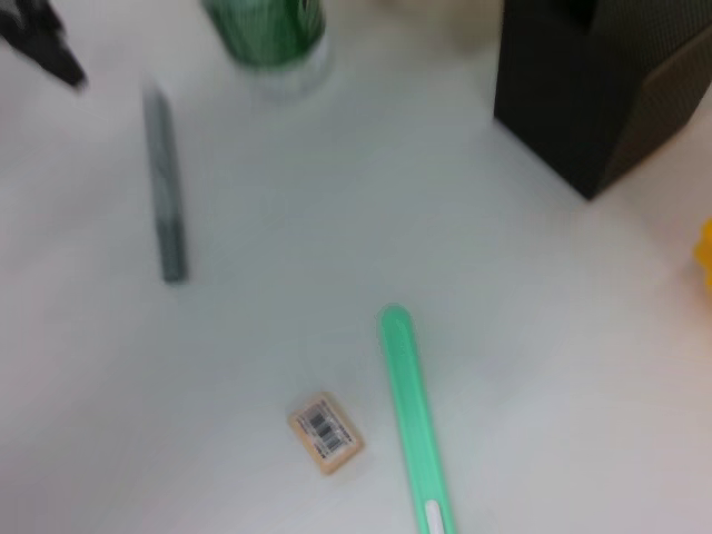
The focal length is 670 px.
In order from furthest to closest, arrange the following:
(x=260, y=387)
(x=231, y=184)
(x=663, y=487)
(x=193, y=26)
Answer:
(x=193, y=26)
(x=231, y=184)
(x=260, y=387)
(x=663, y=487)

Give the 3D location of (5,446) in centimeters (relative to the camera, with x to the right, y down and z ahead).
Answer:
(-17.8, 8.9, 33.8)

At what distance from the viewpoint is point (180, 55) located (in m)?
0.416

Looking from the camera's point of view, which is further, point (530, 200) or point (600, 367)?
point (530, 200)

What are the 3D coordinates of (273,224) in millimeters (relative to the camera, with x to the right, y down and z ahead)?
(-49, -24, 363)

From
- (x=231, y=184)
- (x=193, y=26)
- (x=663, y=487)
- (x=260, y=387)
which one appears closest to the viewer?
(x=663, y=487)

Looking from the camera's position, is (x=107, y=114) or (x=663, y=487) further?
(x=107, y=114)

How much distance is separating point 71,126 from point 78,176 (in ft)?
0.118

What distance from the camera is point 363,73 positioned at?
0.391m

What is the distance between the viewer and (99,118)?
1.331 feet

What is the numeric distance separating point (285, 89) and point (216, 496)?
0.709 ft

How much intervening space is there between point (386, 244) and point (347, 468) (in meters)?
0.113

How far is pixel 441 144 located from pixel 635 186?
4.00 inches

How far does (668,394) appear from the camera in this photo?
304 mm

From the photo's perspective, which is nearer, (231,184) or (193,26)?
(231,184)

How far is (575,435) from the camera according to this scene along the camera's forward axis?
0.303m

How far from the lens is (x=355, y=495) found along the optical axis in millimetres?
307

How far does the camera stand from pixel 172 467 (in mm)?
322

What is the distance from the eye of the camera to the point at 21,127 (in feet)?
1.349

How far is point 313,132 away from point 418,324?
0.128m

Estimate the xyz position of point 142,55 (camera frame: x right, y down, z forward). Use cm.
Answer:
(-13.6, -13.2, 42.0)

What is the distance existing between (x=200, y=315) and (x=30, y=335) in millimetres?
93

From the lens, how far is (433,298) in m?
0.335
